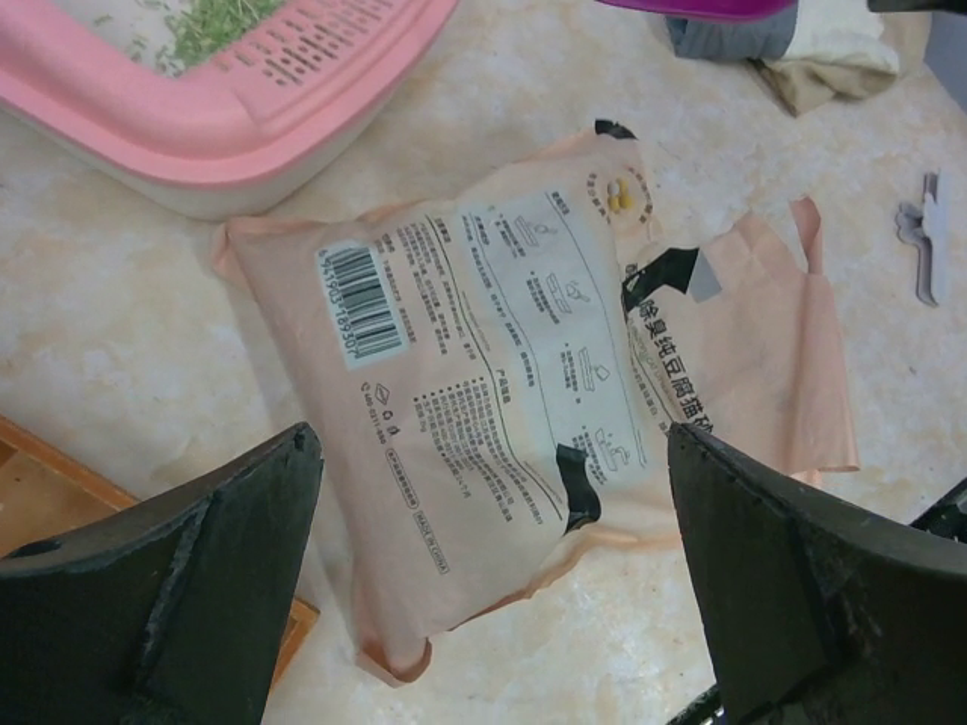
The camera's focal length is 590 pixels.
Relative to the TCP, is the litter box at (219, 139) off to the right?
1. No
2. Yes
1

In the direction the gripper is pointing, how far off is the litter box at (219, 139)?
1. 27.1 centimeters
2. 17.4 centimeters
2

